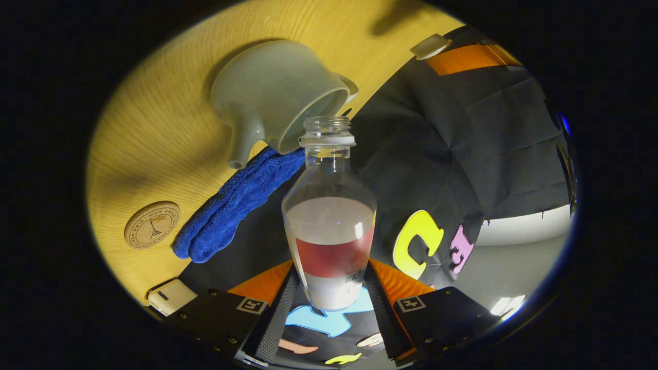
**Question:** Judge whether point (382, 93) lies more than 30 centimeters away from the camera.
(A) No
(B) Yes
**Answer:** B

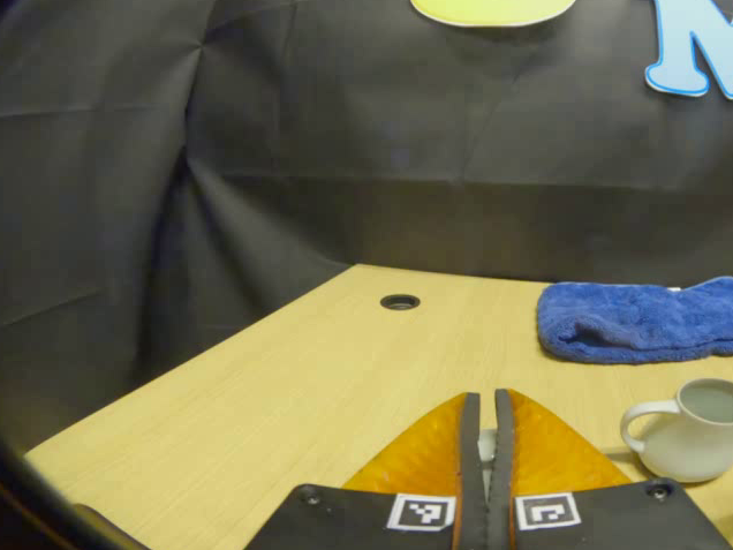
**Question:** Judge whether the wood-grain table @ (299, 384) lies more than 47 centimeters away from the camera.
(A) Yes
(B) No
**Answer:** B

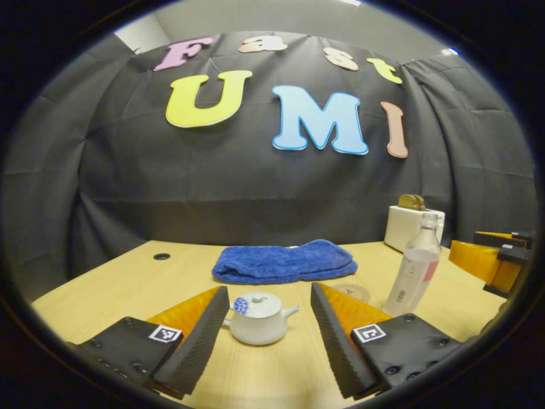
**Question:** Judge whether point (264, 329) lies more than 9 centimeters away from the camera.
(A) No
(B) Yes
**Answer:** B

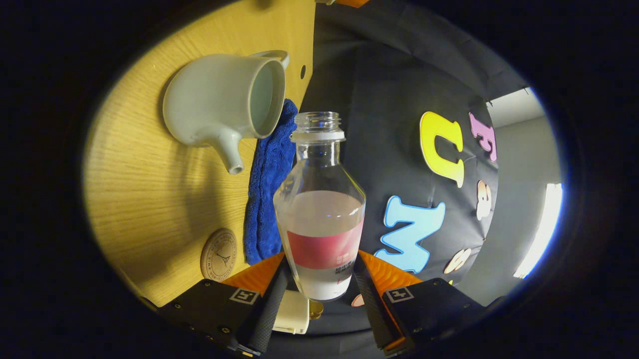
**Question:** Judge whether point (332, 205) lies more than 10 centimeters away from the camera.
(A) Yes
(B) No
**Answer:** B

